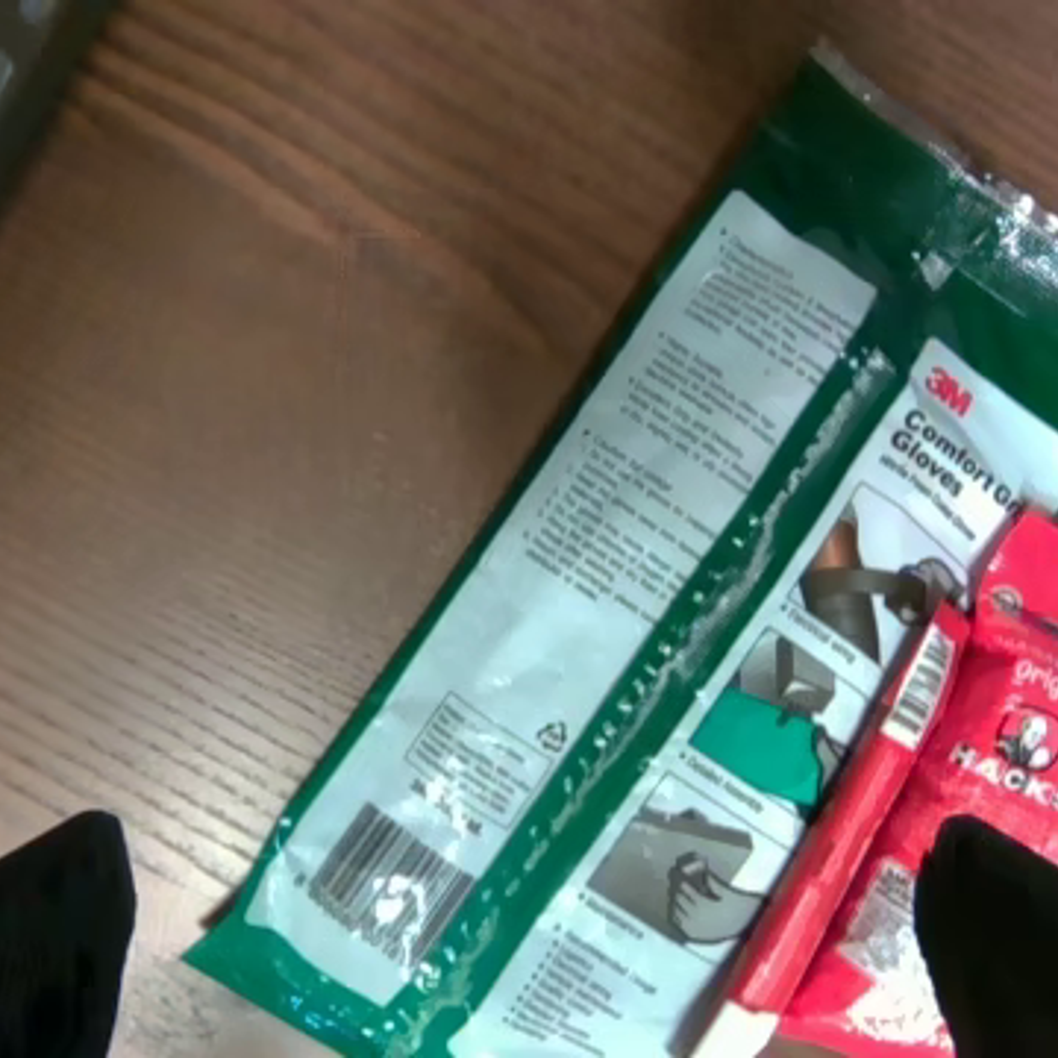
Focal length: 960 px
the white barcode seen at (389, 891) real width	37 millimeters
the white barcode seen at (389, 891) camera depth	258 millimeters
